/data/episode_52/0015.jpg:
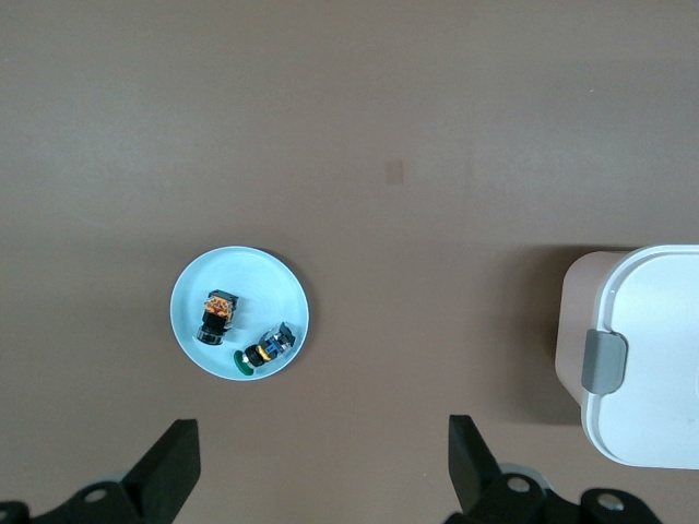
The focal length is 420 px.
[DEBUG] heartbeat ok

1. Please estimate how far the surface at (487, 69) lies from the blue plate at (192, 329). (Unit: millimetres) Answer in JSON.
{"value_mm": 512}
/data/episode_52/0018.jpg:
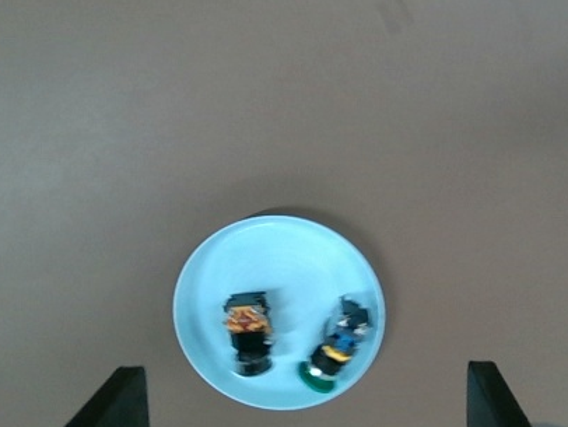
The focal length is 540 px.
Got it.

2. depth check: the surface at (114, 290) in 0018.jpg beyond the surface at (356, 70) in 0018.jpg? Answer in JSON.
{"value": true}
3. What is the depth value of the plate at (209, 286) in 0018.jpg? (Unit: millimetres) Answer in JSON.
{"value_mm": 504}
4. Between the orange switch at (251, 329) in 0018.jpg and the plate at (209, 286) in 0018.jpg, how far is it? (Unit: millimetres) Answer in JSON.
{"value_mm": 57}
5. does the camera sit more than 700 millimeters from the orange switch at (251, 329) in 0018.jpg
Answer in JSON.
{"value": false}
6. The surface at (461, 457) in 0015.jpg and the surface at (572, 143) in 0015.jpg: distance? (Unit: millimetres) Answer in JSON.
{"value_mm": 516}
